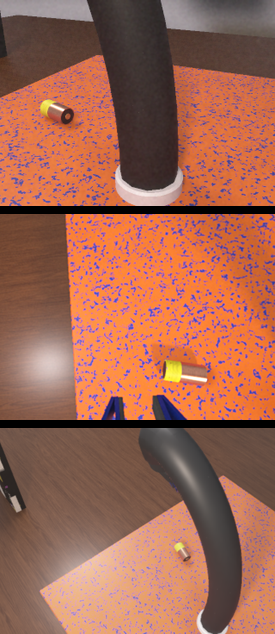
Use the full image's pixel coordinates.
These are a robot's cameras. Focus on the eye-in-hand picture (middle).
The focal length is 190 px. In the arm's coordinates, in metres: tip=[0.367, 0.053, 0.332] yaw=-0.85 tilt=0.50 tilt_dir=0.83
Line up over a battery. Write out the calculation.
Battery: at (184, 373)
Where the gripper would land: (129, 377)
Error right in the image ≈ 0.085 m
Error up in the image ≈ 0.005 m
Image right, in the arm's axes = (cos(yaw), sin(yaw)) = (cos(-0.85), sin(-0.85)) = (0.660, -0.751)
Image up, in the arm's axes = (-sin(yaw), cos(yaw)) = (0.751, 0.660)
Move = error right * image right + error up * image up = 0.085 * (0.660, -0.751) + 0.005 * (0.751, 0.660) = (0.060, -0.061) m
Goal = tip + move = (0.367, 0.053) + (0.060, -0.061) = (0.427, -0.008) m
Length of the move = sqrt(0.060^2 + (-0.061)^2) = 0.086 m
Lined up to begin with (within 0.02 m)? 0.086 >= 0.02, so no
